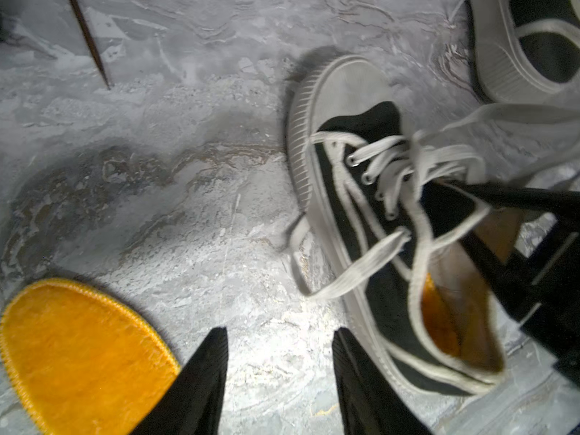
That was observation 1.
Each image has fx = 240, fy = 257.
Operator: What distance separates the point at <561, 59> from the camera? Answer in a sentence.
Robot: I'd estimate 20.8 cm.
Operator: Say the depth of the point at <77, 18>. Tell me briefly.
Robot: Somewhere near 15.8 cm.
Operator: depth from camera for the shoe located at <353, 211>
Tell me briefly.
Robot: 17.3 cm.
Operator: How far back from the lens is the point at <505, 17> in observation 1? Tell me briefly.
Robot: About 22.2 cm from the camera.
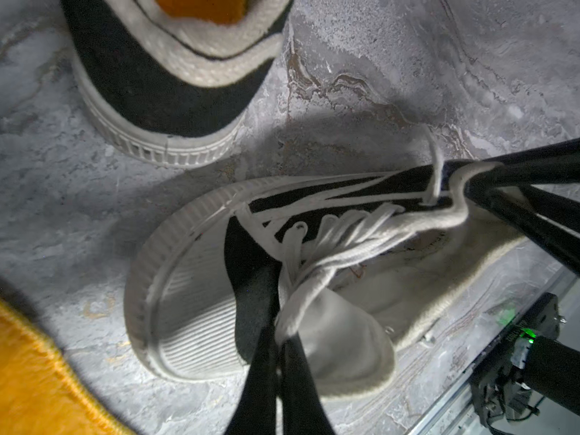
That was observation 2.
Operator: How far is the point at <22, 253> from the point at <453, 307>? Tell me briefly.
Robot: approx 34.4 cm
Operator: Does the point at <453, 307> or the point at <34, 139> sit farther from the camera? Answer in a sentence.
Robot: My answer is the point at <453, 307>.
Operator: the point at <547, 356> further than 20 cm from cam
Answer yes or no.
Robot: Yes.
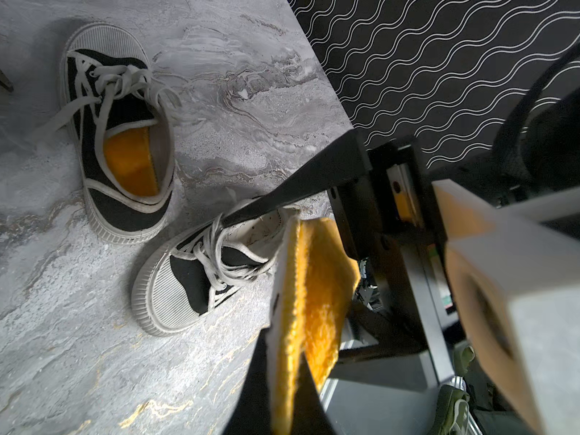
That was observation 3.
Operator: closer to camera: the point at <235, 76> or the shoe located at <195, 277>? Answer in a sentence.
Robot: The nearer one is the shoe located at <195, 277>.
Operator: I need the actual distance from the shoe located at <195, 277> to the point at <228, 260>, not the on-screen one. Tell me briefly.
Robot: Just about 4.5 cm.
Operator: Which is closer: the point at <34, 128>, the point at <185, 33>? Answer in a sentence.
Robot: The nearer one is the point at <34, 128>.
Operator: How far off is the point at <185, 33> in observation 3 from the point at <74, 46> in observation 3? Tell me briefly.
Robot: Around 17.7 cm.
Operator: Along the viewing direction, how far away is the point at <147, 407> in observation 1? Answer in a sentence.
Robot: The depth is 16.2 cm.
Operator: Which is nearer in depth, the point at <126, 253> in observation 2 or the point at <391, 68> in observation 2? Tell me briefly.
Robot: the point at <126, 253> in observation 2
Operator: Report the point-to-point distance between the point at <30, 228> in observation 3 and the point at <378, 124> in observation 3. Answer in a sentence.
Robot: It comes to 69.3 cm.
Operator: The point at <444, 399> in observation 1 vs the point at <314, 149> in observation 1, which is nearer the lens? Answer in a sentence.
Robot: The closer one is the point at <314, 149> in observation 1.
